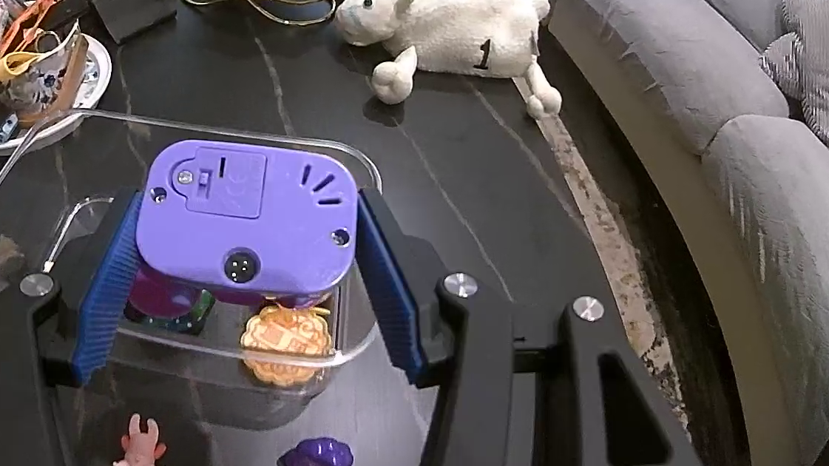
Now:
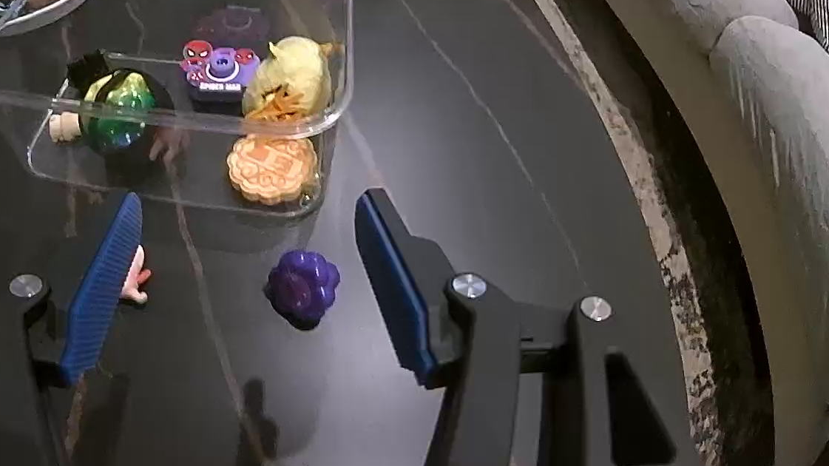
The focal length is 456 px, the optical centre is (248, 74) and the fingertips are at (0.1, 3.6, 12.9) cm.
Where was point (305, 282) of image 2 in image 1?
out of view
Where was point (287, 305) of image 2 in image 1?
out of view
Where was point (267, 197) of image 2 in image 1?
[283, 382]
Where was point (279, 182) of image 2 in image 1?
[295, 367]
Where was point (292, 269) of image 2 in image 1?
[309, 457]
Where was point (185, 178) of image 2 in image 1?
[198, 359]
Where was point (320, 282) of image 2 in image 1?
out of view
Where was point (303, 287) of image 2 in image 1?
out of view
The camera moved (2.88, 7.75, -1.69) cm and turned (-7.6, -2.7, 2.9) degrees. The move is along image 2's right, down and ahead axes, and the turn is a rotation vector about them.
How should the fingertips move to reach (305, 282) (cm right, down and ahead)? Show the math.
In image 1: out of view, so can't triangulate
Depth ≈ 21.2 cm
Right of the camera ≈ 2.9 cm
Down from the camera ≈ 10.5 cm
Offset = (right, down, depth) - fingertips = (2.9, 10.5, 21.2) - (0.1, 3.6, 12.9) = (2.8, 6.9, 8.3) cm
Is that point where the fingertips would close? no
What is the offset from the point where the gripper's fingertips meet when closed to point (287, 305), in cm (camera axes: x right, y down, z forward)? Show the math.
In image 1: out of view, so can't triangulate
Depth ≈ 22.0 cm
Right of the camera ≈ 2.1 cm
Down from the camera ≈ 12.4 cm
Offset = (right, down, depth) - fingertips = (2.1, 12.4, 22.0) - (0.1, 3.6, 12.9) = (2.0, 8.8, 9.1) cm
Is that point where the fingertips would close? no
